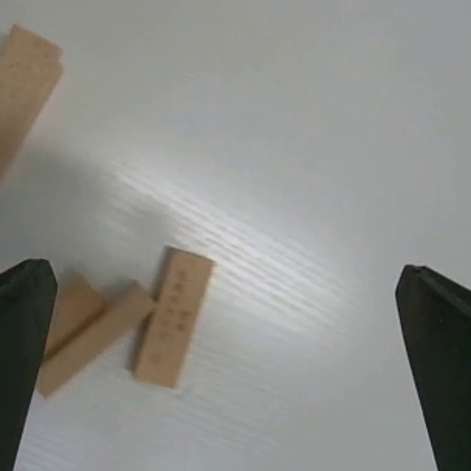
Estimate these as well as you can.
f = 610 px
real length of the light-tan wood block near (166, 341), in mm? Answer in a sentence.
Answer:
Along its longest axis, the light-tan wood block near (166, 341) measures 75 mm.
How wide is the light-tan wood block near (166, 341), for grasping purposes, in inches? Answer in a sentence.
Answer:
In reality, the light-tan wood block near (166, 341) is 0.9 in wide.
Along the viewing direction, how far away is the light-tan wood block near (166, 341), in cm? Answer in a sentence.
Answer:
Measured from the camera, the light-tan wood block near (166, 341) is 33.8 cm away.
